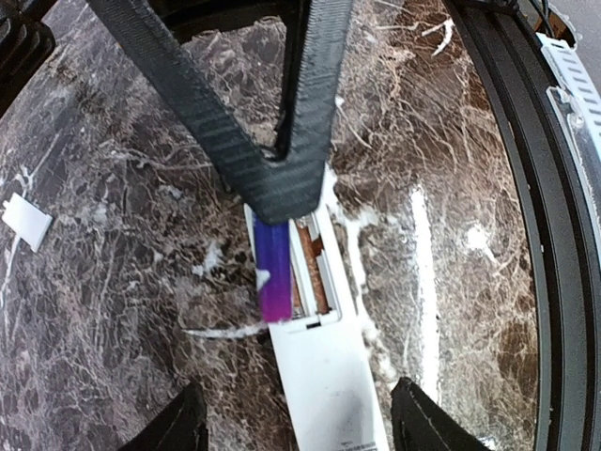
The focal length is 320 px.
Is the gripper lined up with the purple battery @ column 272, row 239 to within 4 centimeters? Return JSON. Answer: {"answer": false}
